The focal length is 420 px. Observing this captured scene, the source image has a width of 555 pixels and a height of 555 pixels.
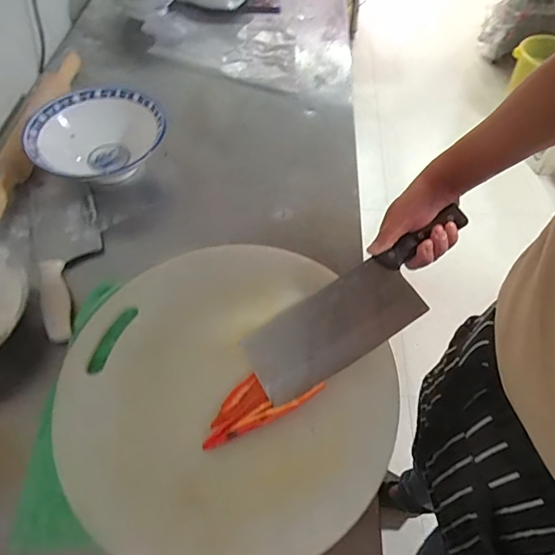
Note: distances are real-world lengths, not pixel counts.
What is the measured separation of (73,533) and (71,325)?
0.227 m

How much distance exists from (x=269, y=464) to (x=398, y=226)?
29.7 cm

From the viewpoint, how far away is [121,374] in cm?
50.4

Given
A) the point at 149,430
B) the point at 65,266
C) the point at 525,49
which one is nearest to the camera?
the point at 149,430

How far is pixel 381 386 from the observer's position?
1.503 ft

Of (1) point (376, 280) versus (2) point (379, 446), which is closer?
(2) point (379, 446)

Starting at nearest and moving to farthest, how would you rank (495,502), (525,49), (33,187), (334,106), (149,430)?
(495,502)
(149,430)
(33,187)
(334,106)
(525,49)

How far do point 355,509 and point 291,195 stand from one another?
0.449m

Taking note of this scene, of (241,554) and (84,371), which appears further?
(84,371)

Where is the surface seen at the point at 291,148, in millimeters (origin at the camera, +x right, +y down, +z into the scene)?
(26, -229, 743)

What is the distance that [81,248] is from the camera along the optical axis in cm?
59.8

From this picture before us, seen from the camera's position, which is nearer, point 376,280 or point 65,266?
point 376,280

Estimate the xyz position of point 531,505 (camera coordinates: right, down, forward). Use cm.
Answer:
(21.2, 18.9, 34.4)

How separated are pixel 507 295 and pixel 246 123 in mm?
563

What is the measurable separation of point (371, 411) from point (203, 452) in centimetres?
18.0

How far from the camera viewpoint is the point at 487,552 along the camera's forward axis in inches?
18.01

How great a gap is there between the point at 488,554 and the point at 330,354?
276mm

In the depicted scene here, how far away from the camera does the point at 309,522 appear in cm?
41.0

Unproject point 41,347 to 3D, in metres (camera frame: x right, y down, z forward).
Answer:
(-0.295, 0.087, 0.559)

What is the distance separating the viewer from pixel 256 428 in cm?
45.3

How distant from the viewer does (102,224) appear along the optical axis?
62.2cm

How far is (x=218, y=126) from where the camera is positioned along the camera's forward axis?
752 millimetres

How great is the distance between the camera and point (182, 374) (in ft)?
1.673
